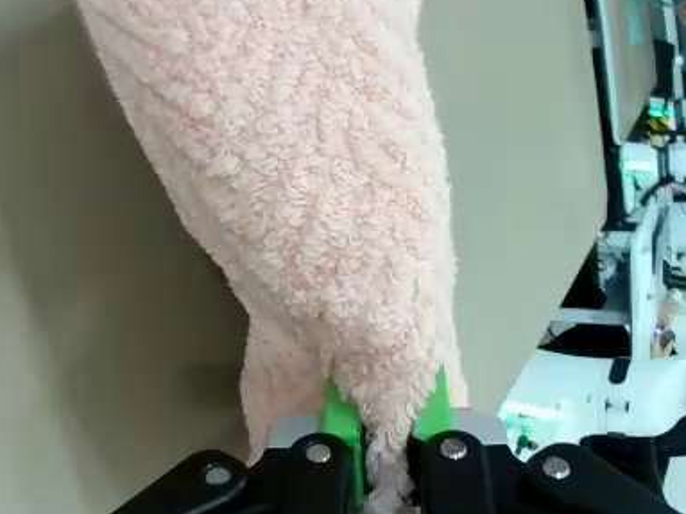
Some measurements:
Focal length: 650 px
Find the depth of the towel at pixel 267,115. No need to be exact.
It's 11cm away.
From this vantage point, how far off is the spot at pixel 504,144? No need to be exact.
It's roughly 55cm from the lens.
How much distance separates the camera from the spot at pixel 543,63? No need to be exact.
I'd say 66cm.
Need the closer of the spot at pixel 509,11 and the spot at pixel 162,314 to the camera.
The spot at pixel 162,314 is the nearer one.
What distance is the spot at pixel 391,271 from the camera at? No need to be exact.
Looks like 12cm.
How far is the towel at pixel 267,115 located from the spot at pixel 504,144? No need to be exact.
Estimated: 47cm.
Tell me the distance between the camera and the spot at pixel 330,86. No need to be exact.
That's 11cm.
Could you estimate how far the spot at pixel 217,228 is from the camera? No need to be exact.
I'd estimate 12cm.
